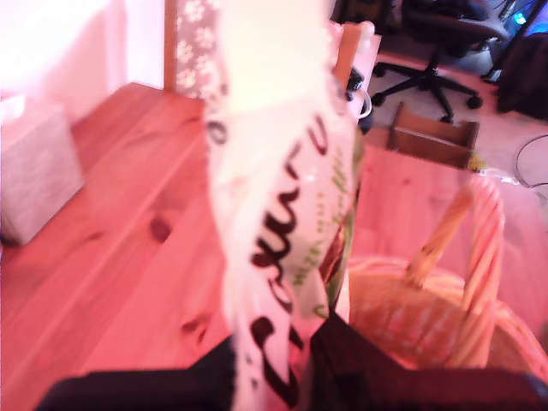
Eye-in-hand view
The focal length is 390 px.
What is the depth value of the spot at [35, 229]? 46.0 cm
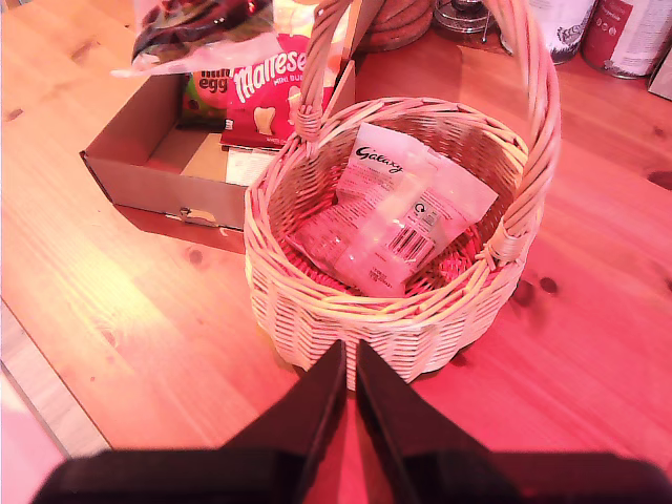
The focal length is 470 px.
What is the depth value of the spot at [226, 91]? 50.1 cm
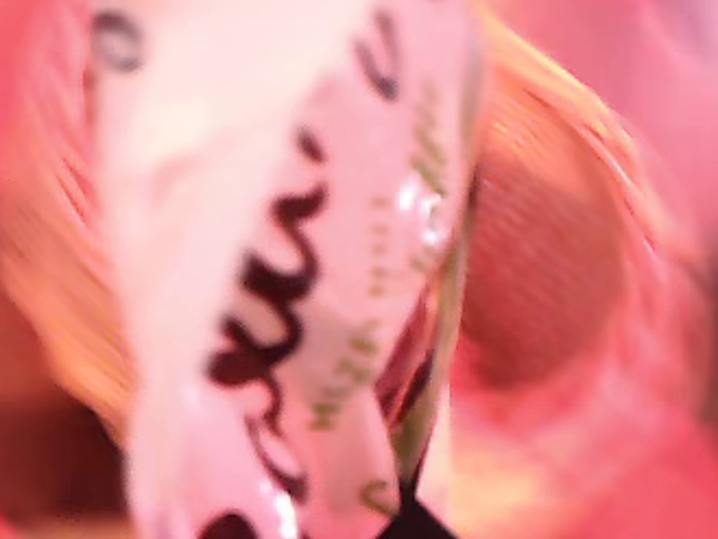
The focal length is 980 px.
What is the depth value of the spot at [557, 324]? 37.6 cm
